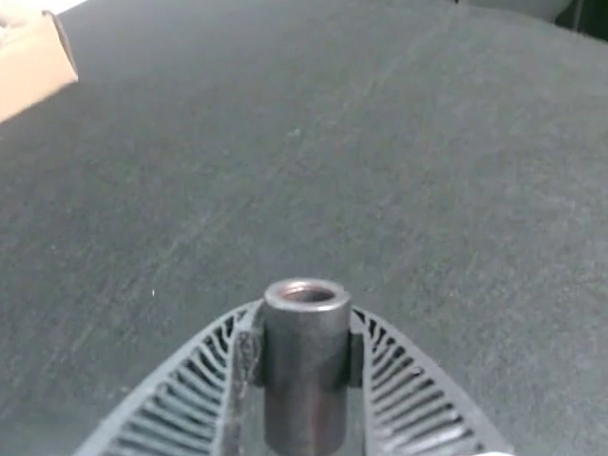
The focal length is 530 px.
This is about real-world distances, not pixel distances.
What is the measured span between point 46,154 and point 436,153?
237 mm

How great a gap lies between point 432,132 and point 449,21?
14.0 cm

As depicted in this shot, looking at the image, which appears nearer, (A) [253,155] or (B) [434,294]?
(B) [434,294]

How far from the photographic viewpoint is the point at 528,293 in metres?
0.230

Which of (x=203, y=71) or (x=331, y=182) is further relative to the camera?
(x=203, y=71)

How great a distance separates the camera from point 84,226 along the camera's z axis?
0.293m

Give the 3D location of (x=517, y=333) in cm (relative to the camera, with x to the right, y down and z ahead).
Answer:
(8.9, 4.4, 21.7)

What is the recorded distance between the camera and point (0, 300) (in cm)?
26.4

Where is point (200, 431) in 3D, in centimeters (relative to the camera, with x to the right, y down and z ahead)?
(-1.7, 3.4, 9.1)

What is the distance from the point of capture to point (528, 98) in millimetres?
328

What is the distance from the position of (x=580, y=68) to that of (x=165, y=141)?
0.273 m

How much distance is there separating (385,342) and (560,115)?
10.12 inches

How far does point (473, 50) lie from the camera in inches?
14.75

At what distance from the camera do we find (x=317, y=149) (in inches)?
12.44

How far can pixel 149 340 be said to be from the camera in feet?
0.778

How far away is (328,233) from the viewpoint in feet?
0.880

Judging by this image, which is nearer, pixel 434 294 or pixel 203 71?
pixel 434 294

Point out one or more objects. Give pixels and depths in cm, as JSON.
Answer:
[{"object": "upright dark sleeve", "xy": [305, 365], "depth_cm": 11.9}]
